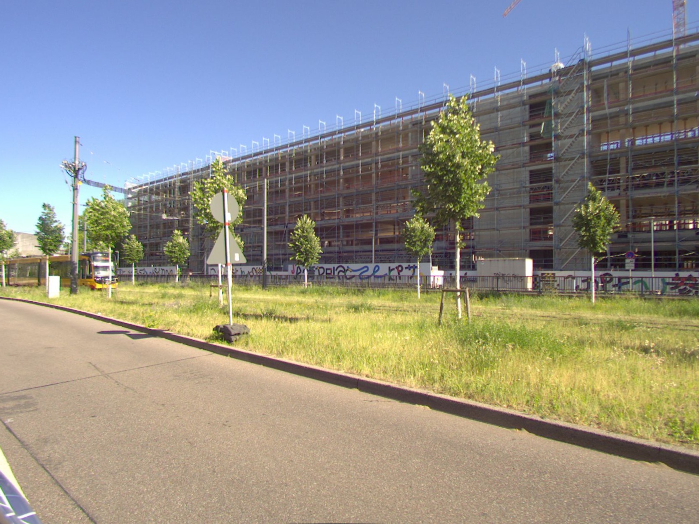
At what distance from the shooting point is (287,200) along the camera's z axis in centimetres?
6318

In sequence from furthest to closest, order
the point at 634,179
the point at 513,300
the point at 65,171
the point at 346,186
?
1. the point at 346,186
2. the point at 634,179
3. the point at 65,171
4. the point at 513,300

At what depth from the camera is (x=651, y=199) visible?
130ft

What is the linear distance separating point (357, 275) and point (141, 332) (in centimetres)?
3853

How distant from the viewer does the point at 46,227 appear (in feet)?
95.1

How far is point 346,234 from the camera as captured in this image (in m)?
69.0

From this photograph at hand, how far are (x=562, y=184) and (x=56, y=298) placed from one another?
41.7 metres

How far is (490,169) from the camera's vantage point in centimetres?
1047

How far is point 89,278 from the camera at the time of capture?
36.8 metres

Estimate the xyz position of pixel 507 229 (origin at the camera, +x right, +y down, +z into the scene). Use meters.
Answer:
(15.61, -3.19, 43.49)

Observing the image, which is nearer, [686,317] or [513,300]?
[686,317]

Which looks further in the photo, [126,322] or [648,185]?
[648,185]

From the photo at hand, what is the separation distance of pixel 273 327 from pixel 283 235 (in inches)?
2477

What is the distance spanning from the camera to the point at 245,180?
77136mm

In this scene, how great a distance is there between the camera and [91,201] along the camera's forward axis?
22910 mm

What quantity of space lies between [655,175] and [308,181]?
40.3m

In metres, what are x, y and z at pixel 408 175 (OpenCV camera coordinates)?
(7.07, -10.14, 52.72)

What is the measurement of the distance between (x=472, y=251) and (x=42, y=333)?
134 ft

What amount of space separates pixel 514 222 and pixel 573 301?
2373cm

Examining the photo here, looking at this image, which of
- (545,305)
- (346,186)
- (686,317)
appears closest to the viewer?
(686,317)

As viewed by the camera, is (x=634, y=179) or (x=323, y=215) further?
(x=323, y=215)

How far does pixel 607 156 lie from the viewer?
131ft

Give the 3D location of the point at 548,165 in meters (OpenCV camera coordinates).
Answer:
(19.38, -9.13, 42.97)
